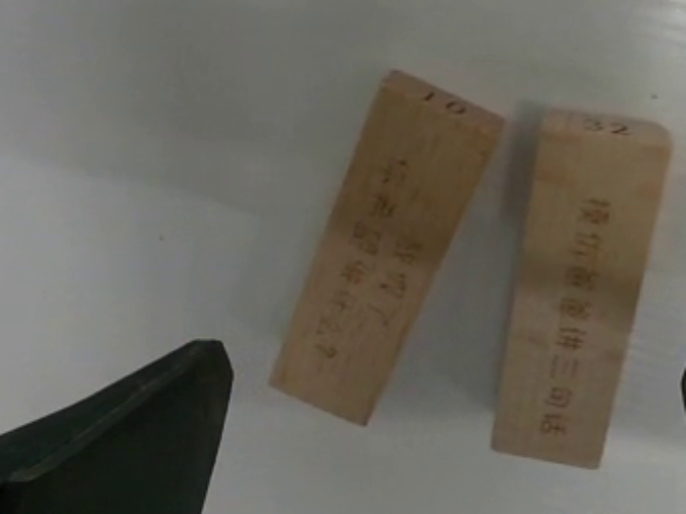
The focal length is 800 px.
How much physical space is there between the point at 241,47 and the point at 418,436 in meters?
0.098

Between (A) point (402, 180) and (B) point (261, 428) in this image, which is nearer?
(A) point (402, 180)

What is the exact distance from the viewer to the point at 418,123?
15.0 cm

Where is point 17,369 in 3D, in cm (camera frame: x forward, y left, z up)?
(21.8, 8.3, -2.9)

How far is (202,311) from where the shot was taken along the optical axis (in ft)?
0.640

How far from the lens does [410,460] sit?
0.196 m

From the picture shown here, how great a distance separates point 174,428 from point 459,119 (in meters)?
0.073

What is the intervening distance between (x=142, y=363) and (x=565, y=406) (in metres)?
0.105

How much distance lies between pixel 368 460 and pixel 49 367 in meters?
0.085

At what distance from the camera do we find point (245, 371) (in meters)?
0.199

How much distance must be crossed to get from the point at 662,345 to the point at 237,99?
10.5 cm

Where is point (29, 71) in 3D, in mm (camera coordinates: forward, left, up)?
(182, 67, 40)

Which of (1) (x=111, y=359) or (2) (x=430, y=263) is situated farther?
(1) (x=111, y=359)

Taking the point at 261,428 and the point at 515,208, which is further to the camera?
the point at 261,428

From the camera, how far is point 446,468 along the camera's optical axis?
0.637ft

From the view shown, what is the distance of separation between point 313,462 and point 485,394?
5.0 centimetres

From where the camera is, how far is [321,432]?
0.656ft

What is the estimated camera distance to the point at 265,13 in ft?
0.531

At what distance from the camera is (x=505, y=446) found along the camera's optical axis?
0.564 feet

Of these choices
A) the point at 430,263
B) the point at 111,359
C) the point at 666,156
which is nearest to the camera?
the point at 666,156

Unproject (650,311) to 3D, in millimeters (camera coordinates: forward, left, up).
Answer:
(163, -66, -12)

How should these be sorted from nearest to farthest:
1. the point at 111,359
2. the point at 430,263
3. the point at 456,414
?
the point at 430,263
the point at 456,414
the point at 111,359

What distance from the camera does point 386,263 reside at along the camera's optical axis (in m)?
0.164
